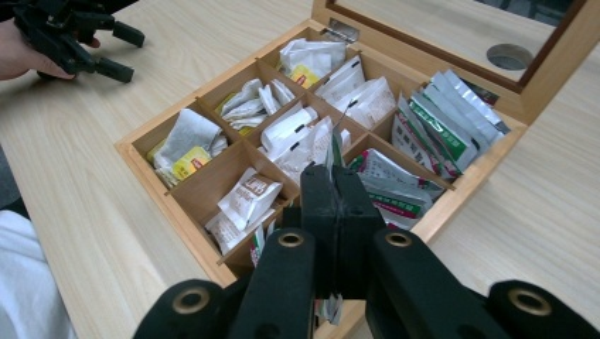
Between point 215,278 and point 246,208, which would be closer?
point 215,278

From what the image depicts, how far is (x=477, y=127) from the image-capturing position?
0.208 meters

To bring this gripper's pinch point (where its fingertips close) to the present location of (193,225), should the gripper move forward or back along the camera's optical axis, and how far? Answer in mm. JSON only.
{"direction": "forward", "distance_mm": 94}

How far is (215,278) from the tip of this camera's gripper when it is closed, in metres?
0.111

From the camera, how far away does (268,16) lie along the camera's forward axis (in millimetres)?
473

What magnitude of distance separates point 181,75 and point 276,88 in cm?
20.0

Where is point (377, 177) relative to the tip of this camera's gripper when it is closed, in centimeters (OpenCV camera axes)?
(4.3, -0.1, 9.4)

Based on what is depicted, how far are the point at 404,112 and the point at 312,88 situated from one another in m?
0.083

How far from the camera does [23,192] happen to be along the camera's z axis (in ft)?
1.103

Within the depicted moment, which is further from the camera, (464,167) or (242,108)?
(242,108)

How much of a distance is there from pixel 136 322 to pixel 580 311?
13.16 inches

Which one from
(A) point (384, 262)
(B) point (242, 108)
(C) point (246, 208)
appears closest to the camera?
(A) point (384, 262)

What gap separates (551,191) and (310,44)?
253mm

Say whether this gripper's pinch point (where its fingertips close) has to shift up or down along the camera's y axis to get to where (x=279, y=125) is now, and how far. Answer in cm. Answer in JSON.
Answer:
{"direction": "up", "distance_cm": 4.4}

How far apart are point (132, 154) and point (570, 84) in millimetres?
445

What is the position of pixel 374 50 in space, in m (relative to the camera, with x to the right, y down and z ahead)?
(0.070, -0.111, 0.285)

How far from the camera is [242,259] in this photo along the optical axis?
0.674 feet

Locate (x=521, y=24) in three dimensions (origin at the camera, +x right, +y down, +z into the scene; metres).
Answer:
(0.290, -0.189, 0.398)

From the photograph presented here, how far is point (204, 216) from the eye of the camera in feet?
0.879

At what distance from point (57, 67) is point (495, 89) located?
0.498m

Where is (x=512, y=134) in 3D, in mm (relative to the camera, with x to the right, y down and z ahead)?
(151, -24, 216)

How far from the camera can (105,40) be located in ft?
1.616

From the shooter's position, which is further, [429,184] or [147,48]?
[147,48]

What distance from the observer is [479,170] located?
0.670 ft

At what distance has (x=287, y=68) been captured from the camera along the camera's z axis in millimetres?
299

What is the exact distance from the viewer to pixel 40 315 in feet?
0.874

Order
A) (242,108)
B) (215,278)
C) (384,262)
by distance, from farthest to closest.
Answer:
1. (242,108)
2. (215,278)
3. (384,262)
